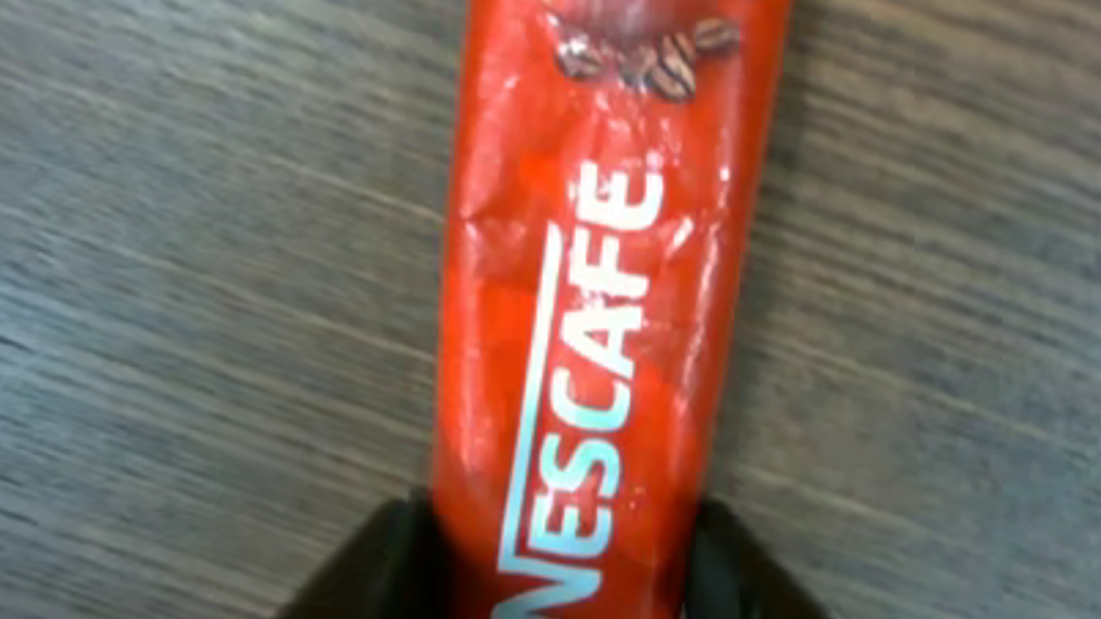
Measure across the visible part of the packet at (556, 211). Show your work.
Real size ≈ 2.6 cm
Edges: (451, 201), (746, 229)
Size in the image = √((746 − 451)² + (229 − 201)²) = 296 px
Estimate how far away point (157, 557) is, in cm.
10.2
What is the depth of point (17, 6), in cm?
9.0
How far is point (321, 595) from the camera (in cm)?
7.0
